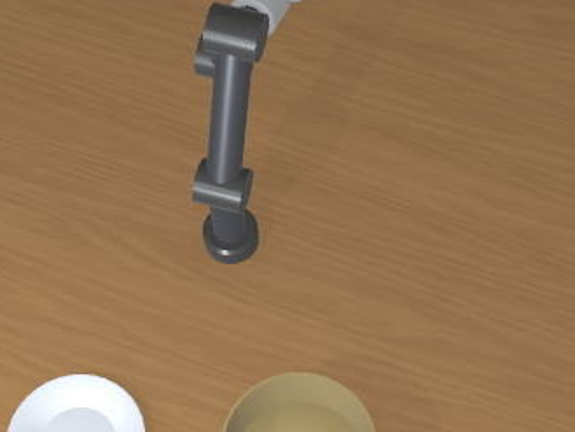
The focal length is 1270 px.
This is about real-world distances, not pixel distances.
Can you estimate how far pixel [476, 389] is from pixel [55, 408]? 0.50 m.
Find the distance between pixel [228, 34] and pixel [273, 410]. 0.45 m.
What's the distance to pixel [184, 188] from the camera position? 1.62 m.
